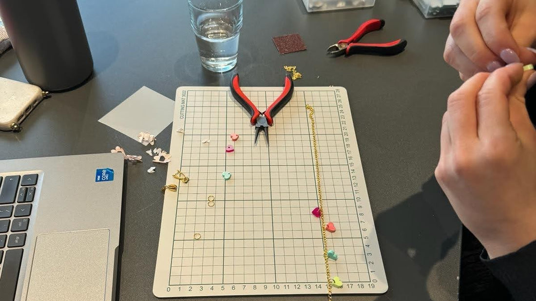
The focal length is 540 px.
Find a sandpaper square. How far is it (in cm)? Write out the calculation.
Location: (289, 43)
Opposite edges: (273, 43), (306, 47)
Span in the image = √((306 - 273)² + (47 - 43)²) = 33 px
Actual span ≈ 4.6 cm
Distance = focal length × actual span / span in the image = 540 × 4.6 / 33 = 75.3 cm
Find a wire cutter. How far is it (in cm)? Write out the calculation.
Location: (364, 47)
Opposite edges: (328, 47), (405, 40)
Span in the image = √((405 - 328)² + (47 - 40)²) = 77 px
Actual span ≈ 10.4 cm
Distance = focal length × actual span / span in the image = 540 × 10.4 / 77 = 72.9 cm
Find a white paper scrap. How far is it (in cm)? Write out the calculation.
Location: (141, 113)
Opposite edges: (98, 122), (174, 105)
Span in the image = √((174 - 98)² + (122 - 105)²) = 78 px
Actual span ≈ 9.1 cm
Distance = focal length × actual span / span in the image = 540 × 9.1 / 78 = 63.0 cm
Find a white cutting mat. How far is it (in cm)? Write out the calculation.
Location: (265, 199)
Opposite edges: (170, 162), (378, 246)
Span in the image = √((378 - 170)² + (246 - 162)²) = 224 px
Actual span ≈ 23.2 cm
Distance = focal length × actual span / span in the image = 540 × 23.2 / 224 = 55.9 cm
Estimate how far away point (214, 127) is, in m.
0.62
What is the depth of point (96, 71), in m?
0.68
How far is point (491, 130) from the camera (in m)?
0.44
